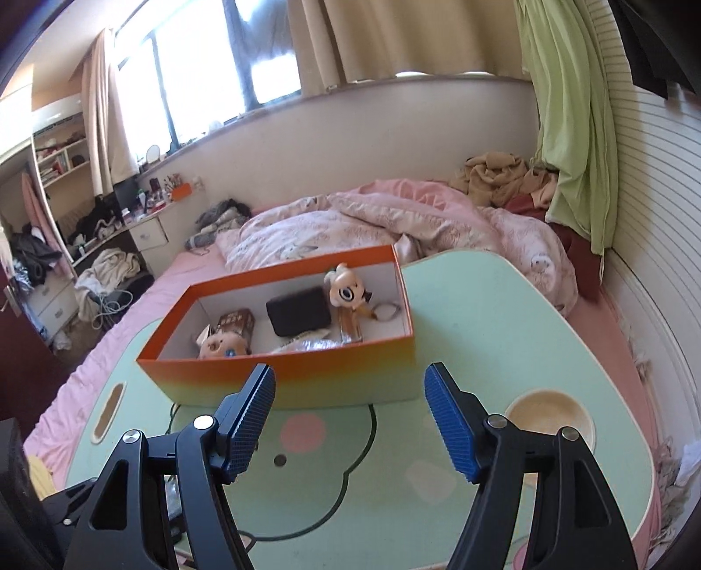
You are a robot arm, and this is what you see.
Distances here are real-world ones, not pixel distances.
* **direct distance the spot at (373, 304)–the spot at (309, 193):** 1197 millimetres
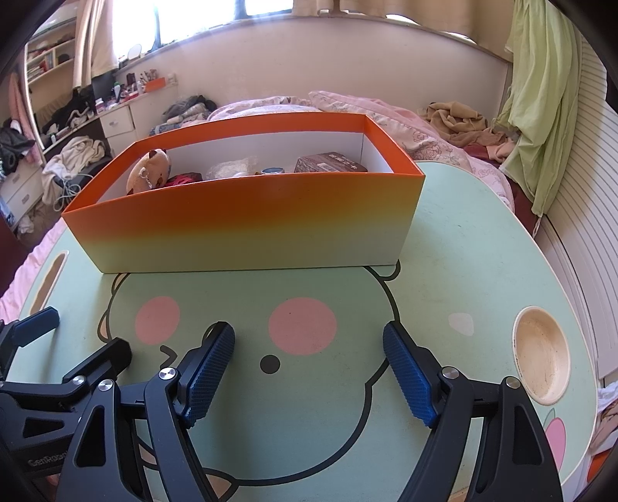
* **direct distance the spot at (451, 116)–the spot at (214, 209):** 1029 millimetres
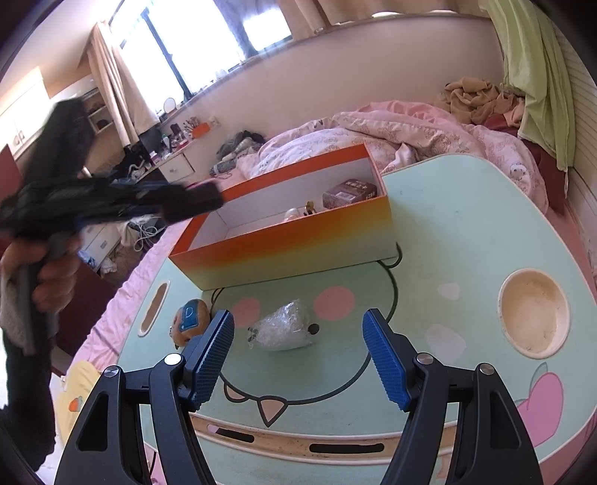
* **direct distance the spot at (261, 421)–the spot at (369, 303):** 130 millimetres
